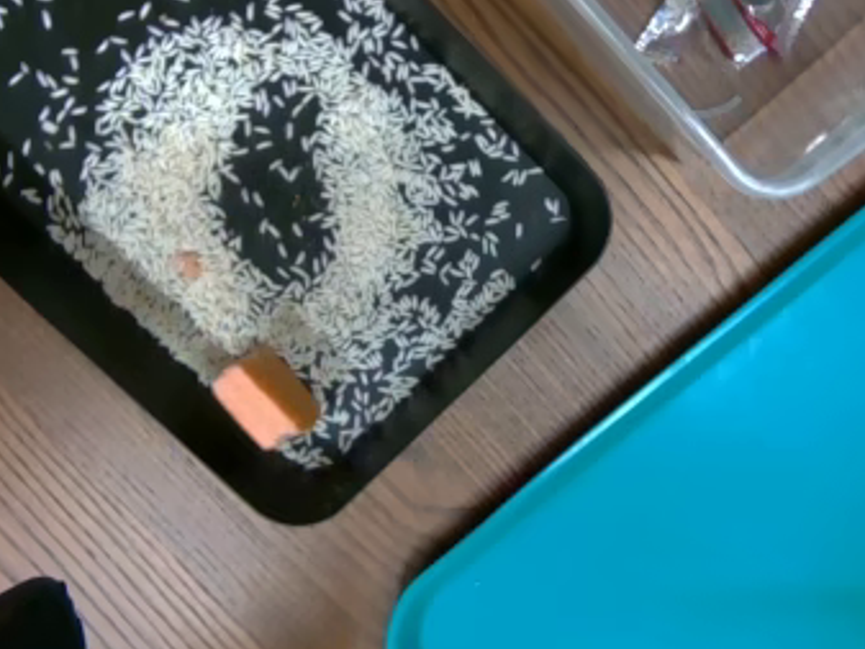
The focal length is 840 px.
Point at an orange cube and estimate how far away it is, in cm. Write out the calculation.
Pixel: (265, 401)
Edges: (236, 362), (297, 435)
Span in pixels = √((297 − 236)² + (435 − 362)²) = 95 px
Physical span ≈ 3.7 cm
Depth = focal length × physical span ÷ span in pixels = 840 × 3.7 ÷ 95 = 32.7 cm
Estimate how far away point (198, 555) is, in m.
0.375
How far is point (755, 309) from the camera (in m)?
0.349
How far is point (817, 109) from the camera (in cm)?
34.7
